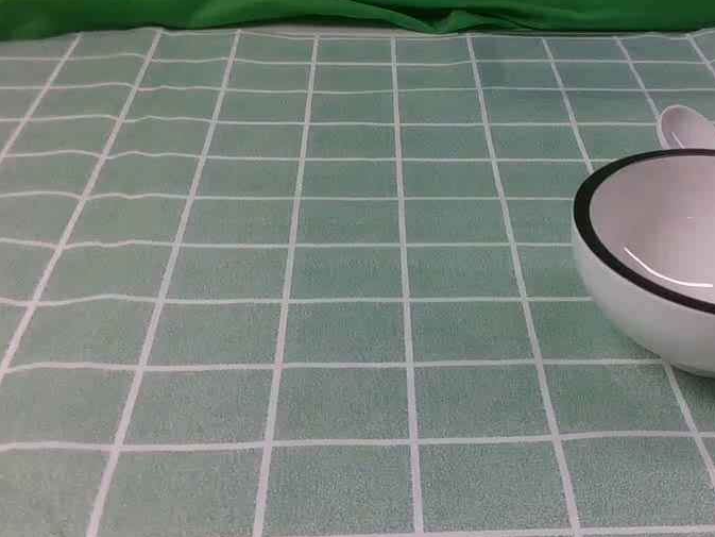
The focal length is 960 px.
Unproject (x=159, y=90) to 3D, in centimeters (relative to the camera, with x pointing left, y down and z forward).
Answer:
(10.6, -9.7, 53.9)

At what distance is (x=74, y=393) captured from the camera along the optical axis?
0.342 m

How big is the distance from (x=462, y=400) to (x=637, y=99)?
26.9cm

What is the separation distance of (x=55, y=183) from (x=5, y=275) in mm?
71

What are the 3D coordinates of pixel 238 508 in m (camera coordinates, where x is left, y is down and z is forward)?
(0.036, 0.073, 0.298)

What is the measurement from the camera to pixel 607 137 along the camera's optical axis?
1.614ft

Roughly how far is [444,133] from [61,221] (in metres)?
0.191

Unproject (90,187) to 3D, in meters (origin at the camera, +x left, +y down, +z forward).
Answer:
(0.121, -0.037, 0.457)

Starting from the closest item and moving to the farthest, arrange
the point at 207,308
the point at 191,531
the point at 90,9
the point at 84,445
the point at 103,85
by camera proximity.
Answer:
the point at 191,531, the point at 84,445, the point at 207,308, the point at 103,85, the point at 90,9

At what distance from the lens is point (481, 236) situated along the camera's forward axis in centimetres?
41.9

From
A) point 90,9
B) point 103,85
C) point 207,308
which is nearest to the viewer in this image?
point 207,308

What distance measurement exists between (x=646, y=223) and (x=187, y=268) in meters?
0.186

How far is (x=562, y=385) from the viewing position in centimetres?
34.0

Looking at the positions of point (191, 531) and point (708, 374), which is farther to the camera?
point (708, 374)

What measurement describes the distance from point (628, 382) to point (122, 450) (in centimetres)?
17.5

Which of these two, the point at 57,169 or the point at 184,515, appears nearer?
the point at 184,515

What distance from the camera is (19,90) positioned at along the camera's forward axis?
540 mm

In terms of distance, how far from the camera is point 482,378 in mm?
344

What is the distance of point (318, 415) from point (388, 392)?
0.087 feet

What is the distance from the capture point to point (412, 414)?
330 millimetres

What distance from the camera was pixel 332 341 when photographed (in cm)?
36.2

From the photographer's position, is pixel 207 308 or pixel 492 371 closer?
pixel 492 371

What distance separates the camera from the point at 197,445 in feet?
1.051
